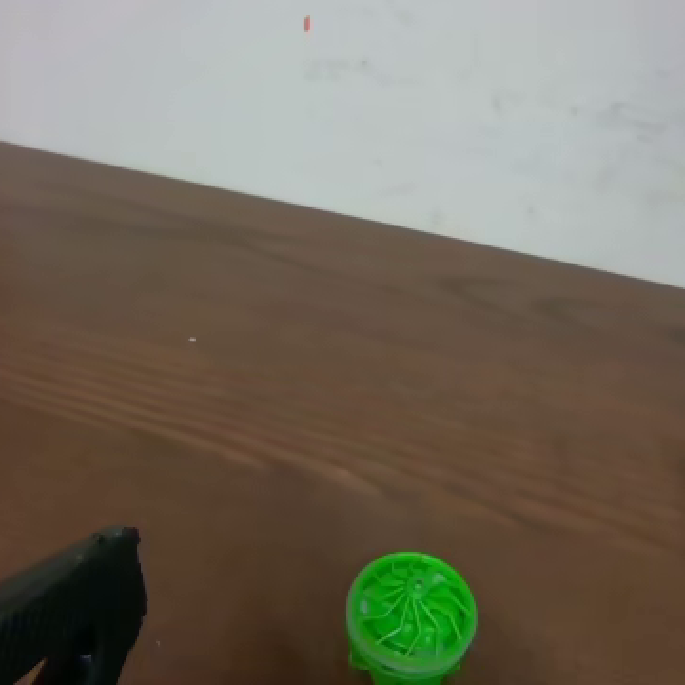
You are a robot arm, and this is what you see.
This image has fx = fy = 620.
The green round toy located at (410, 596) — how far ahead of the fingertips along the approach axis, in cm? approximately 10.5 cm
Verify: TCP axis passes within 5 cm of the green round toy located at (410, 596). no
